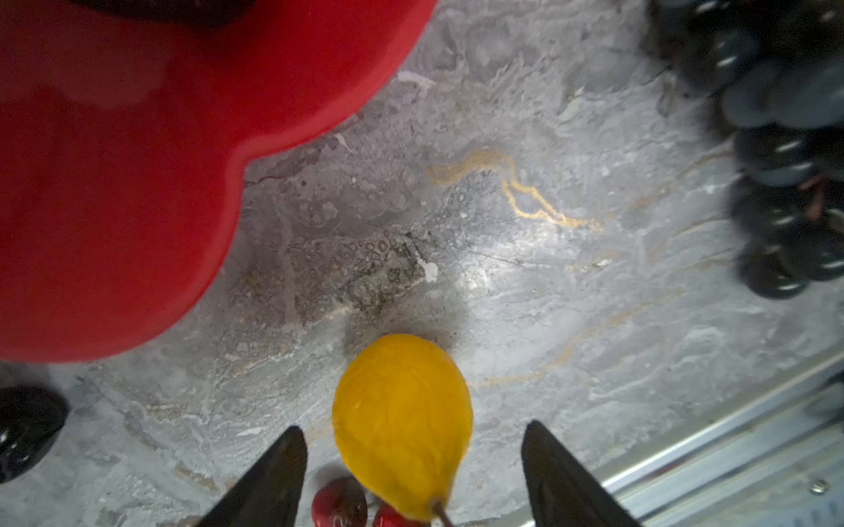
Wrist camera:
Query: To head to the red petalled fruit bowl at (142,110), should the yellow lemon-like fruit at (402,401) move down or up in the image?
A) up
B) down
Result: A) up
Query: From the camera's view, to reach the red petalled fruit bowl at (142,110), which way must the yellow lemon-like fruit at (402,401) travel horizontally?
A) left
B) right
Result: A) left
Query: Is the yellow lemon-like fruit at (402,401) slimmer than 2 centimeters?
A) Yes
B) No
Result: B) No
